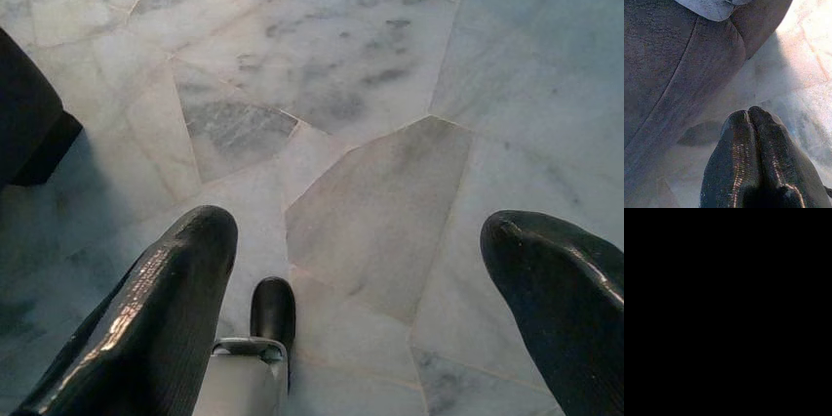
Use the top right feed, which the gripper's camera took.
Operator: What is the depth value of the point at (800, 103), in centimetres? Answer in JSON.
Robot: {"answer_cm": 62.8}
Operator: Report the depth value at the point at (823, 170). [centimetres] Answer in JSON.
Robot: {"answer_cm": 60.6}
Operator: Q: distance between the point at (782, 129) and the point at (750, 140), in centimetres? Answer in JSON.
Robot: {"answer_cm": 1.3}
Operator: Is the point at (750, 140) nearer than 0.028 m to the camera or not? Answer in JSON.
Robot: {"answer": false}
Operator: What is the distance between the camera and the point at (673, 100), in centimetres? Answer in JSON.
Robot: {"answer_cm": 25.1}
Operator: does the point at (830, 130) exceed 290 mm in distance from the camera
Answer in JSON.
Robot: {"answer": true}
